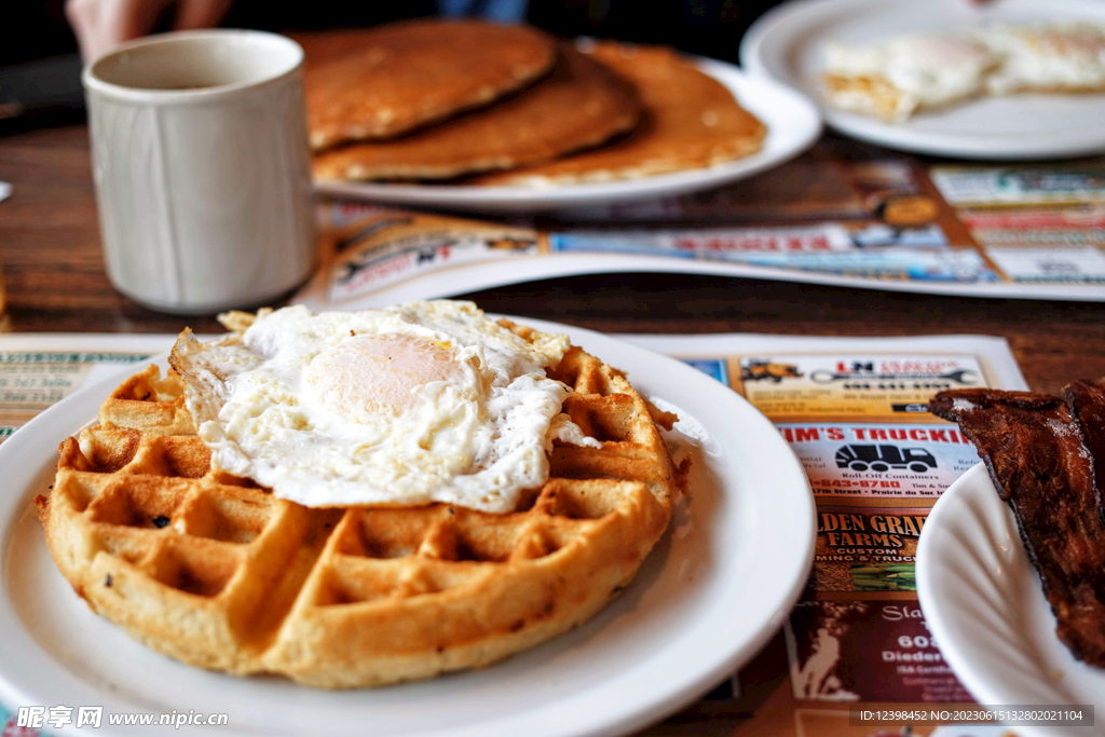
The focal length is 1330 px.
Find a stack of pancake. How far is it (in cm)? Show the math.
Position in the image: (514, 107)
Endpoints: (309, 100), (763, 127)
Apparent size = √((763 − 309)² + (127 − 100)²) = 455 px
Actual size ≈ 19.7 cm
Depth = focal length × actual size / apparent size = 1330 × 19.7 / 455 = 57.6 cm
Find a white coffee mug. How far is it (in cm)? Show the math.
Position in the image: (201, 169)
Endpoints: (188, 32), (217, 311)
Apparent size = √((217 − 188)² + (311 − 32)²) = 281 px
Actual size ≈ 9.9 cm
Depth = focal length × actual size / apparent size = 1330 × 9.9 / 281 = 46.9 cm
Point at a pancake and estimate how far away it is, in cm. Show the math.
Position in the image: (501, 130)
Endpoints: (317, 178), (636, 92)
Apparent size = √((636 − 317)² + (178 − 92)²) = 330 px
Actual size ≈ 14.0 cm
Depth = focal length × actual size / apparent size = 1330 × 14.0 / 330 = 56.4 cm
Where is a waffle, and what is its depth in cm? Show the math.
Position in the image: (350, 560)
Endpoints: (53, 551), (663, 530)
Apparent size = √((663 − 53)² + (551 − 530)²) = 610 px
Actual size ≈ 15.7 cm
Depth = focal length × actual size / apparent size = 1330 × 15.7 / 610 = 34.2 cm
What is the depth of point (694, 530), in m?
0.363
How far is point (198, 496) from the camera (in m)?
0.349
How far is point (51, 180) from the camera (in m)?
0.576
